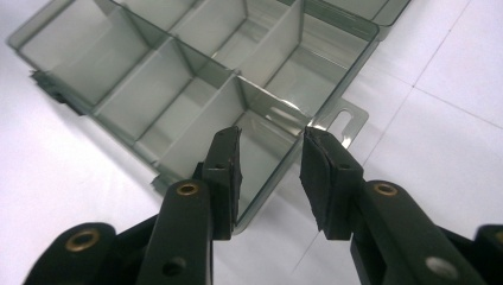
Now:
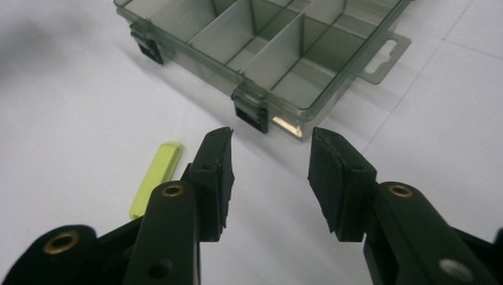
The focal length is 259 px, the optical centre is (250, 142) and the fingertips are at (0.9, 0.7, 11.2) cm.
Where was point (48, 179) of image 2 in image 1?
out of view
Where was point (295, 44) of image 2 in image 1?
[236, 98]
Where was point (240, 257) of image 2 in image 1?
out of view
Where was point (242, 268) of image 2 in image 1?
out of view
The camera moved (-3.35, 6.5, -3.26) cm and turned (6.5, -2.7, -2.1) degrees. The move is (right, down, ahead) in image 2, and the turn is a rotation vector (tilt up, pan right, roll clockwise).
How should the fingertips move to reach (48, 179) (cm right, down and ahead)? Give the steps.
In image 1: out of view, so can't triangulate
Depth ≈ 19.5 cm
Right of the camera ≈ -15.5 cm
Down from the camera ≈ 2.9 cm
From the fingertips = (right, down, depth) − fingertips = (-15.5, 2.9, 19.5) − (0.9, 0.7, 11.2) = (-16.4, 2.2, 8.3) cm
Is that point where the fingertips would close? no
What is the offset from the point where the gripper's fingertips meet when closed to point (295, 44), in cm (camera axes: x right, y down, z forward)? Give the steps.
In image 1: (236, 98)
Lens distortion: small
Corrected for the turn = (236, 98) rotated by (-6.5, 2.7, 2.1) degrees = (249, 128)
Shift in y = 128 − 44 = 84 px
Pixels from centre = 128 − 142 = -14 px
Depth = (focal length × move down − pixels from centre × move ahead) / shift = (259 × 6.5 − (-14) × (-3.26)) / 84 = (1683.5 − 45.64) / 84 = 1637.86 / 84 = 19.5 cm
Right of the camera = (x − centre x) × depth / focal length = (295 − 250) × 19.5 / 259 = 3.4 cm
Down from the camera = (y − centre y) × depth / focal length = (44 − 142) × 19.5 / 259 = -7.4 cm
From the fingertips = (right, down, depth) − fingertips = (3.4, -7.4, 19.5) − (0.9, 0.7, 11.2) = (2.5, -8.1, 8.3) cm
Is that point where the fingertips would close? no
